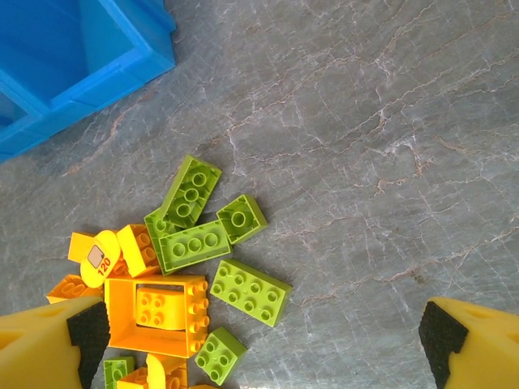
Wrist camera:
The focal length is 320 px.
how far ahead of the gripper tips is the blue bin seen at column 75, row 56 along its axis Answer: 33.6 cm
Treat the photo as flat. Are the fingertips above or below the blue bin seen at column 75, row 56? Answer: below
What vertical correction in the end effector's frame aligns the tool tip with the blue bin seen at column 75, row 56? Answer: 5.4 cm up
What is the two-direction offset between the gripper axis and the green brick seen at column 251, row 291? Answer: 0.9 cm to the left; 11.4 cm down
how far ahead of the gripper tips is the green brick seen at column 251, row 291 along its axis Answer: 12.8 cm
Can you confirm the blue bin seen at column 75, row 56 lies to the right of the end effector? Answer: no
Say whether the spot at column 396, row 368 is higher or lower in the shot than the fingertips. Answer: lower
